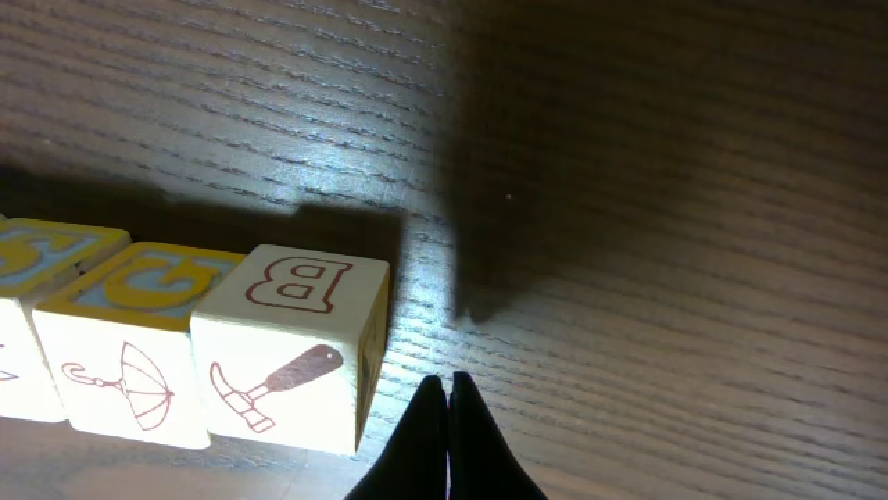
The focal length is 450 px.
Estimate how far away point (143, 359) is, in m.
0.08
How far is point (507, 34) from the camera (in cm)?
8.0
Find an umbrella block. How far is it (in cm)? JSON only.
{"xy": [113, 320], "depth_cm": 7.8}
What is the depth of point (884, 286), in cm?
9.4
